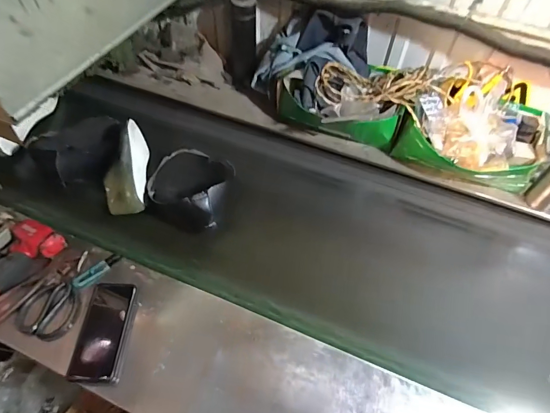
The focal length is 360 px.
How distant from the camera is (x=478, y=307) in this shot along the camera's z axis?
100.3 centimetres

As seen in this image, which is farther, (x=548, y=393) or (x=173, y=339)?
(x=548, y=393)

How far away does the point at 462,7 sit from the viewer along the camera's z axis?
0.80 m

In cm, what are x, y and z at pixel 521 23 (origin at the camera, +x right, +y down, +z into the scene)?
(49.8, -36.8, 75.0)

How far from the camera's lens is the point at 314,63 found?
889 millimetres

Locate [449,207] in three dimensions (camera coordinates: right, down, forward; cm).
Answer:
(46.5, 0.4, 96.6)

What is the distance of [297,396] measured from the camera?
1.877ft

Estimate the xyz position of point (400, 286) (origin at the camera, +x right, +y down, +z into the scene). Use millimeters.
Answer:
(367, 237, 1054)

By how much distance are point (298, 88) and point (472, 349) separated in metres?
0.86

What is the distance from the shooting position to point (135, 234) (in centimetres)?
76.6

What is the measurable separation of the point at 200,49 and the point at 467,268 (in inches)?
38.98

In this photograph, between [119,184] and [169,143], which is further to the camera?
[169,143]

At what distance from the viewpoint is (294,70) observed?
893 millimetres

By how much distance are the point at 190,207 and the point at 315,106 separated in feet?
1.32

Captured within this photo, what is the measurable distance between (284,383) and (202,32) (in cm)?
98.2

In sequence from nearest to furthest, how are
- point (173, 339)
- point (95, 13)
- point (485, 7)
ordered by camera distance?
point (95, 13)
point (173, 339)
point (485, 7)

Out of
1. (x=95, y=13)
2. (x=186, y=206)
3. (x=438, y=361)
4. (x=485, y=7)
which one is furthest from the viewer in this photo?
(x=438, y=361)

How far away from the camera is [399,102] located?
861 mm

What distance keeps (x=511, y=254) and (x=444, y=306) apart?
0.737ft

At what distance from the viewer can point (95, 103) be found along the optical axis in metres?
1.13

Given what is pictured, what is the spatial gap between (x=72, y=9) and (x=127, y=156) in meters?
0.41

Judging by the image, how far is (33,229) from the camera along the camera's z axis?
697 millimetres
